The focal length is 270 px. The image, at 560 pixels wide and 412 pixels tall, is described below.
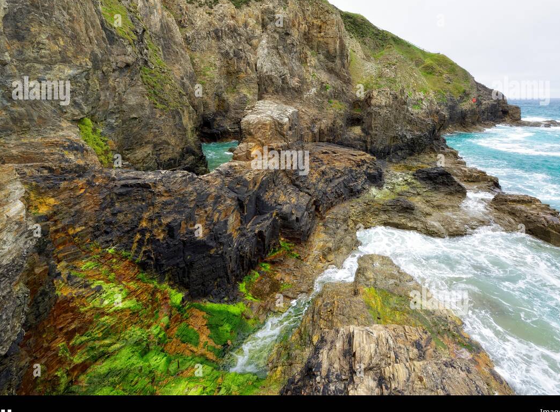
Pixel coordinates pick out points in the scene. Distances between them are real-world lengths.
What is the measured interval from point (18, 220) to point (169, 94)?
1693 centimetres

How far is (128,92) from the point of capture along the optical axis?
17169 mm

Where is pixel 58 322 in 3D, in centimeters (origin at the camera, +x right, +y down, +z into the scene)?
(-693, 363, 874)

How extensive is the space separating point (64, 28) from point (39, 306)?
1104 cm

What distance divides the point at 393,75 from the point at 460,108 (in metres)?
40.2

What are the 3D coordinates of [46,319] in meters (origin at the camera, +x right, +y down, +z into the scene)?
(-7.16, 3.44, 8.54)

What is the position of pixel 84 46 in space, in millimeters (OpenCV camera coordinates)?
(-9083, -7446, 11919)

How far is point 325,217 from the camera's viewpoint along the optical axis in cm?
1989

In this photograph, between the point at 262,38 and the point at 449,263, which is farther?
the point at 262,38

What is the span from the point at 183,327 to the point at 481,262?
17.3 m

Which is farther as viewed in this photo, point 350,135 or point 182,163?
point 350,135

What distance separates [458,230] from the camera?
19.3 m

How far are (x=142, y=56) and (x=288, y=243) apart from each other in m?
17.4

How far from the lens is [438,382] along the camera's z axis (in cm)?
752

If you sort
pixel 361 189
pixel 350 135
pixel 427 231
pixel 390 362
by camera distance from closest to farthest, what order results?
1. pixel 390 362
2. pixel 427 231
3. pixel 361 189
4. pixel 350 135

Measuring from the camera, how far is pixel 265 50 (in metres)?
23.2

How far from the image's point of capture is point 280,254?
1645 centimetres

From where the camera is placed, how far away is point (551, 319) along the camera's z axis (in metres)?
13.4

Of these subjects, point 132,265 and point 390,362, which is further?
point 132,265

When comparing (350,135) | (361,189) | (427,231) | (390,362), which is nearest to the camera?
(390,362)

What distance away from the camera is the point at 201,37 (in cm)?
4002

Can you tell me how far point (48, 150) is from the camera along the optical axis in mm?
9712

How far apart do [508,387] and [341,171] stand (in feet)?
52.1
